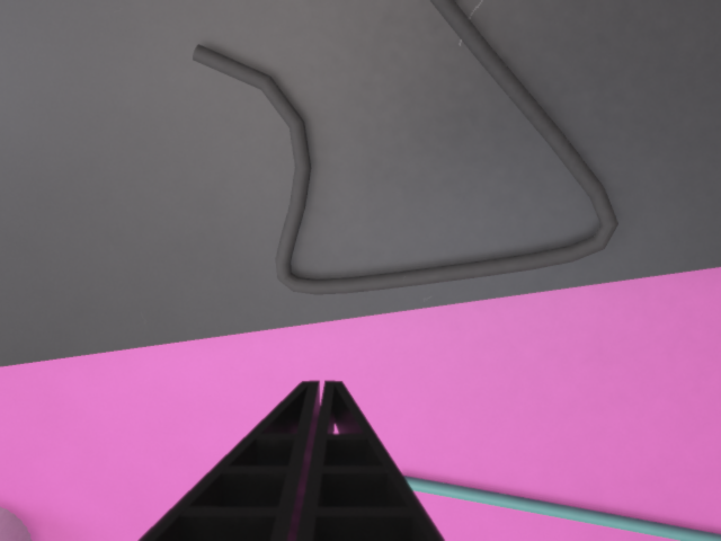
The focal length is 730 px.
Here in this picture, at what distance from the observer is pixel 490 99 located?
22.1 centimetres

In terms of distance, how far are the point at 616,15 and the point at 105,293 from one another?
0.195m

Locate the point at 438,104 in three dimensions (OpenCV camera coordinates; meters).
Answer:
(0.024, -0.051, 0.224)

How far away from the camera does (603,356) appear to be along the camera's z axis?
251mm

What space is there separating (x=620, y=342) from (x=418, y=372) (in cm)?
7.1

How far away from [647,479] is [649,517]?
0.69 inches

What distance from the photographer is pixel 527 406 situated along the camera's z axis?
0.262 metres

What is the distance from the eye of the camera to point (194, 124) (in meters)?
0.238

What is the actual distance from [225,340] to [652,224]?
6.06 inches

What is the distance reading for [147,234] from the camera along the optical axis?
25.5 centimetres

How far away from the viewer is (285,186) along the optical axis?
9.49 inches

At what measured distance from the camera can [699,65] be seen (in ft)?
0.687

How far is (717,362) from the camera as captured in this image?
245mm

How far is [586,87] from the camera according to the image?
0.216 m

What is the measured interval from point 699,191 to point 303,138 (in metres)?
0.124

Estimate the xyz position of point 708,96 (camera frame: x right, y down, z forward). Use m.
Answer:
(0.102, -0.051, 0.212)

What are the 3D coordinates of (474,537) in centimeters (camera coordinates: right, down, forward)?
(4.5, 10.6, 28.7)
